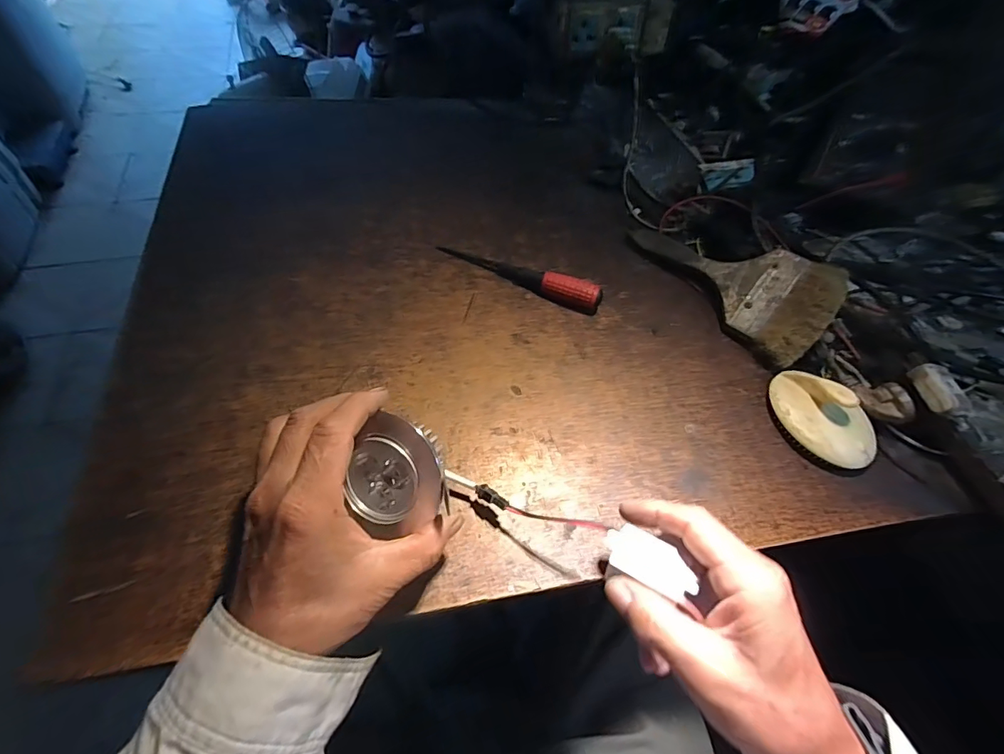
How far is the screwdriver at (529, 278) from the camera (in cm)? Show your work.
Opposite edges: (436, 248), (600, 301)
Physical size parallel to the image plane ≈ 16.6 cm
Size in the image = sqrt((600 - 436)^2 + (301 - 248)^2) = 172 px
Focal length ≈ 470 px
Depth = focal length * physical size / size in the image = 470 * 16.6 / 172 = 45.4 cm
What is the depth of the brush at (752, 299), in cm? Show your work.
Opposite edges: (640, 229), (790, 366)
Physical size parallel to the image plane ≈ 20.0 cm
Size in the image = sqrt((790 - 640)^2 + (366 - 229)^2) = 203 px
Depth = focal length * physical size / size in the image = 470 * 20.0 / 203 = 46.3 cm
